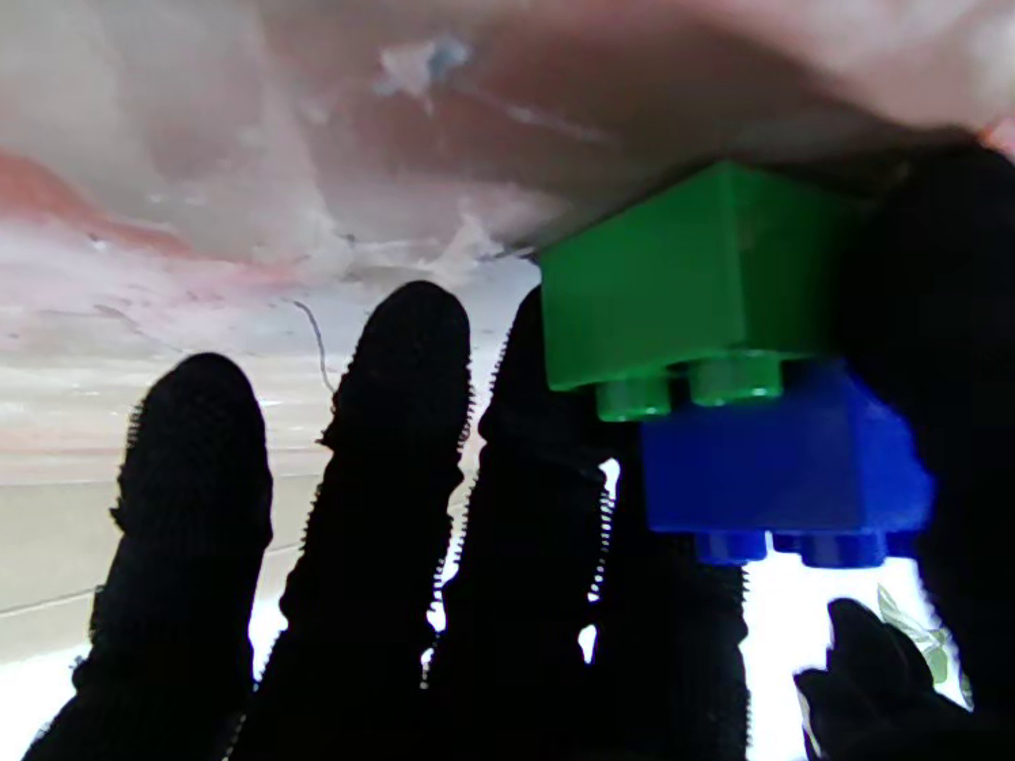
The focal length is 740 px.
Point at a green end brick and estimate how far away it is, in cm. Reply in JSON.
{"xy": [690, 286], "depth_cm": 7.8}
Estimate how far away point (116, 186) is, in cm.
7.5
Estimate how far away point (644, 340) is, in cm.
8.3
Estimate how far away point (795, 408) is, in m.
0.082
